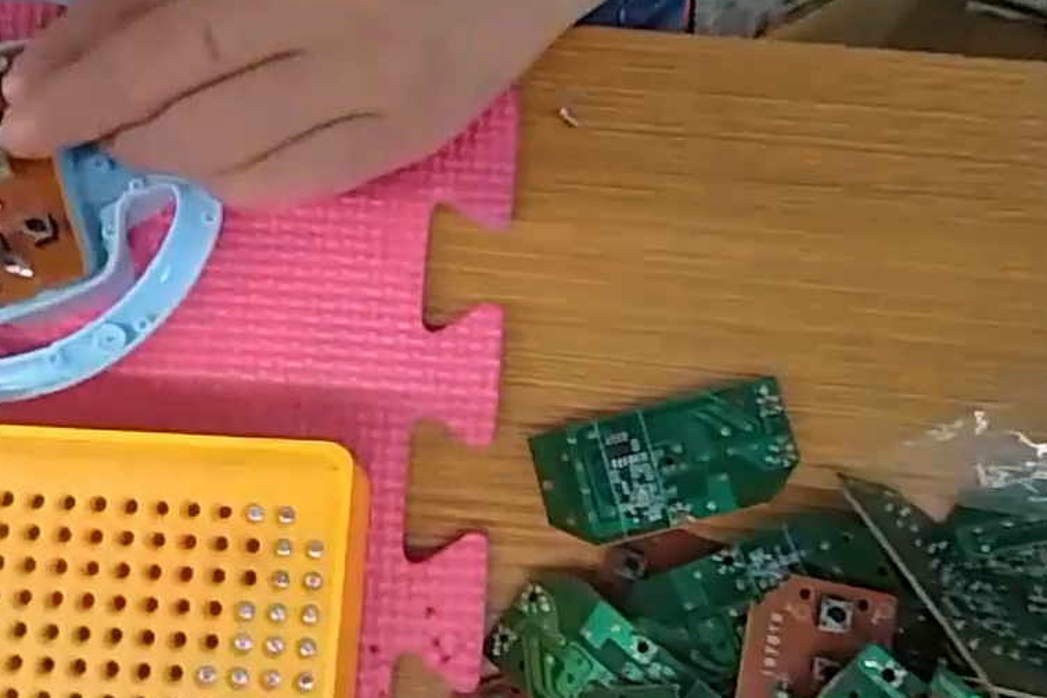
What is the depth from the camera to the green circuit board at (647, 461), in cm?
21.1
